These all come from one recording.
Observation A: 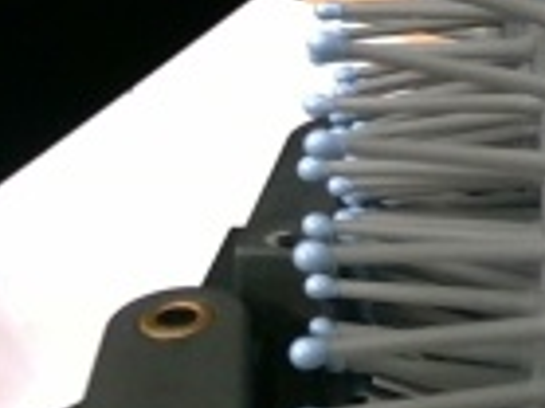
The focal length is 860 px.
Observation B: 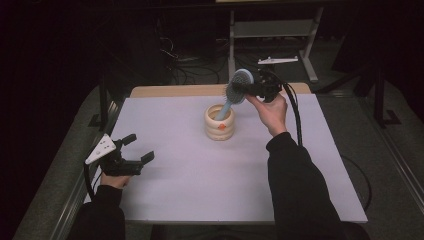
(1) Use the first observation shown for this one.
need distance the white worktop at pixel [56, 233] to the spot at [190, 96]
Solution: 11.5 cm
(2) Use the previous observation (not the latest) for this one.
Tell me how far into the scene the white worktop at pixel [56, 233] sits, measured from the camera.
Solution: 50.9 cm
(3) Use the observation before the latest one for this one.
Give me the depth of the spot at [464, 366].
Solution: 7.6 cm
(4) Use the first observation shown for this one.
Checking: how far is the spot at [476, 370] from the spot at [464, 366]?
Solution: 0.1 cm
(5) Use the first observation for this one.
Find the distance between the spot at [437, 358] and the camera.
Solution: 7.7 cm
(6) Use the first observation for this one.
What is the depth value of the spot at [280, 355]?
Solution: 8.4 cm
